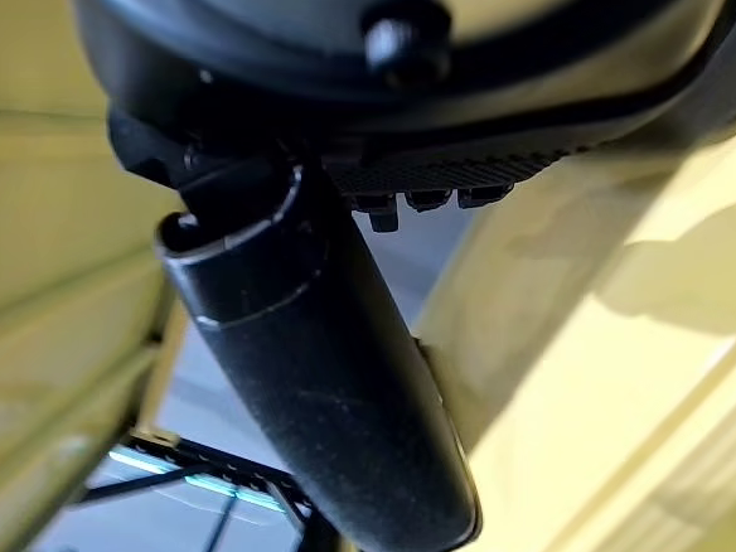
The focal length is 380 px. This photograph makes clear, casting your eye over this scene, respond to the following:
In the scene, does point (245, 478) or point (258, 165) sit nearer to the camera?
point (258, 165)

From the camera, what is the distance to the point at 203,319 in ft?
0.215

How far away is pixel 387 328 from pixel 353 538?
0.060 m

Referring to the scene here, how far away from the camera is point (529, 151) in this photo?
7.0 centimetres

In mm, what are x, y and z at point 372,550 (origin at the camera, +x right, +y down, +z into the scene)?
(1, 71, 97)

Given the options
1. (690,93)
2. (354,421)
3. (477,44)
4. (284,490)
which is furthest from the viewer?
(284,490)

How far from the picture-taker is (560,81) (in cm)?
5.4

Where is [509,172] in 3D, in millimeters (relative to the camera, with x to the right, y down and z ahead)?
(29, -21, 78)

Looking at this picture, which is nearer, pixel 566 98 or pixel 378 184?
pixel 566 98

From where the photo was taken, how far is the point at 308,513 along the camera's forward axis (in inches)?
28.05

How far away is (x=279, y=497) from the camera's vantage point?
703mm

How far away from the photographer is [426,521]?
9.3cm

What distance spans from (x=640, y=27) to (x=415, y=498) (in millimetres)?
97

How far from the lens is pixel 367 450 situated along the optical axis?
0.079 metres

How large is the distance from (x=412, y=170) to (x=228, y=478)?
77.9cm

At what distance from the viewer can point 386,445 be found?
8.0 centimetres

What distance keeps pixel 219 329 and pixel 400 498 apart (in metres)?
0.059

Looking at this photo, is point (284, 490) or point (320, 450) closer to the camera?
point (320, 450)

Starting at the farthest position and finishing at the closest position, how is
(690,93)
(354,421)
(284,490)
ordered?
1. (284,490)
2. (690,93)
3. (354,421)

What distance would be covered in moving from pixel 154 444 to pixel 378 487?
2.422ft

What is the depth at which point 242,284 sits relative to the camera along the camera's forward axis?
0.062 meters

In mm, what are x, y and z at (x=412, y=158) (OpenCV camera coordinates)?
(8, -22, 70)

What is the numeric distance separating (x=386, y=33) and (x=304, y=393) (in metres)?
0.058
